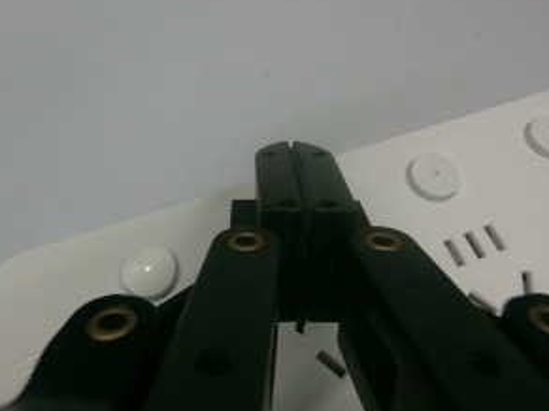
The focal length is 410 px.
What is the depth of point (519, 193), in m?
0.119
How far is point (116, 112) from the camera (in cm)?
17.0
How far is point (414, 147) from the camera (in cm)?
12.6
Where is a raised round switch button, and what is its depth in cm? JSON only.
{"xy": [149, 266], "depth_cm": 10.7}
